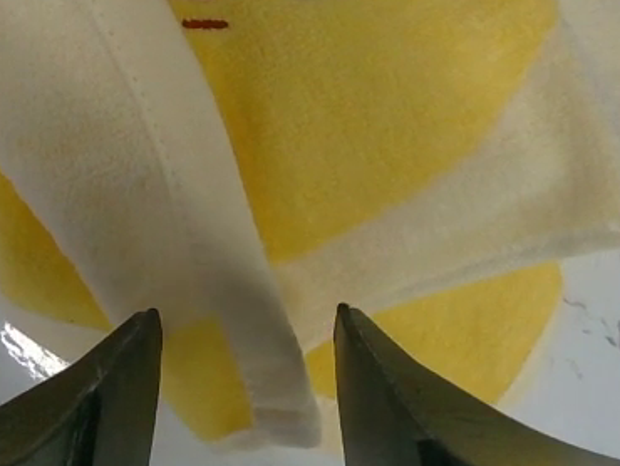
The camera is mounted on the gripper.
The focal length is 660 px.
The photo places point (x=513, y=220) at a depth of 6.2 inches.
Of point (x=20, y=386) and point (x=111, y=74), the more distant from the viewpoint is point (x=20, y=386).
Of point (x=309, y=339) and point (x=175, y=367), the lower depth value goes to point (x=175, y=367).
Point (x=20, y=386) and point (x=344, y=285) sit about 3.6 inches from each other.
